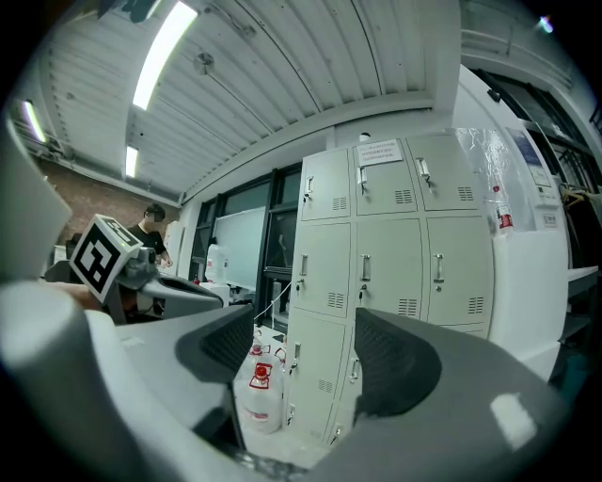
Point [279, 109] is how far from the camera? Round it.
53 inches
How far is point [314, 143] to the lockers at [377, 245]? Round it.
61 inches
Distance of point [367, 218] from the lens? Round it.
23 inches
